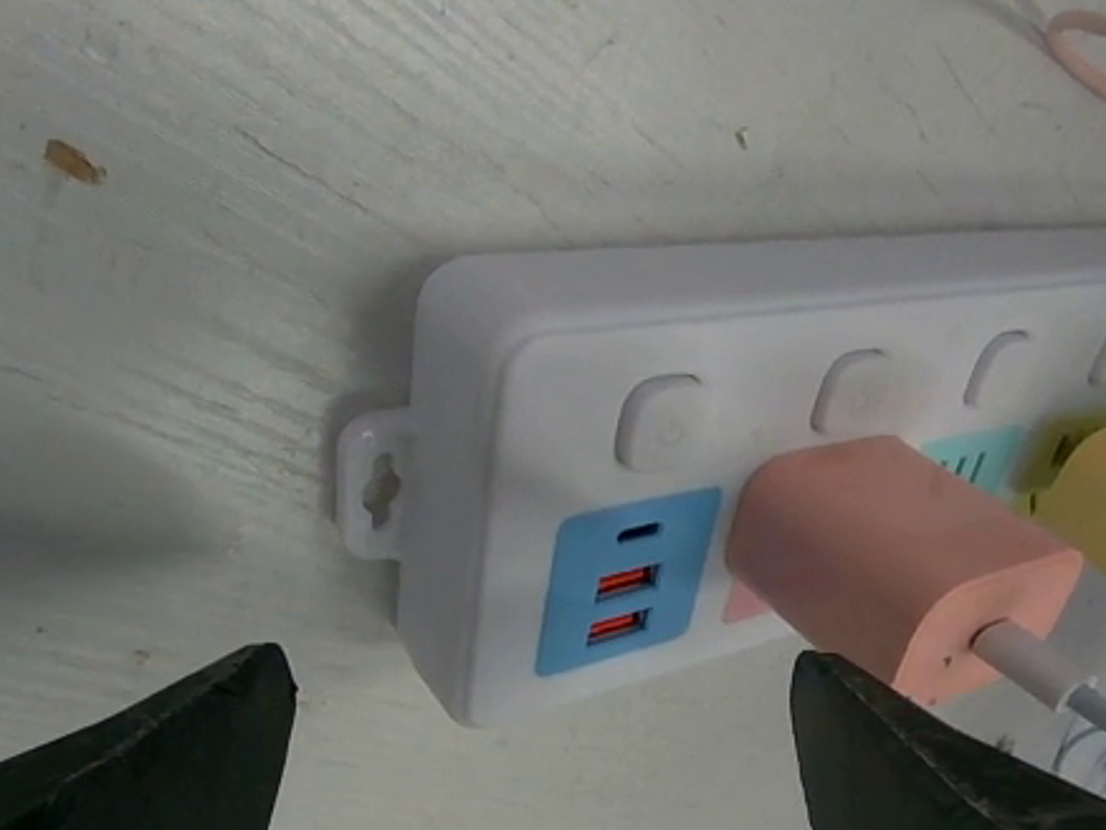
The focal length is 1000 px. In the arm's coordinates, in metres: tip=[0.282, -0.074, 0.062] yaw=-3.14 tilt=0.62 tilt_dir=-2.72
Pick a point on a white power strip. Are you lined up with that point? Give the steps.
White power strip: at (601, 393)
Spot straight below the gripper: (483, 612)
Error right in the image ≈ 0.020 m
Error up in the image ≈ 0.034 m
Image right, in the arm's axes = (cos(yaw), sin(yaw)) = (cos(-3.14), sin(-3.14)) = (-1.000, -0.002)
Image up, in the arm's axes = (-sin(yaw), cos(yaw)) = (0.002, -1.000)
Move = error right × image right + error up × image up = 0.020 × (-1.000, -0.002) + 0.034 × (0.002, -1.000) = (-0.020, -0.034) m
New position = tip + move = (0.282, -0.074) + (-0.020, -0.034) = (0.262, -0.108) m
Distance to move = √((-0.020)² + (-0.034)²) = 0.039 m
Lined up (within 0.02 m)? 0.039 ≥ 0.02, so no
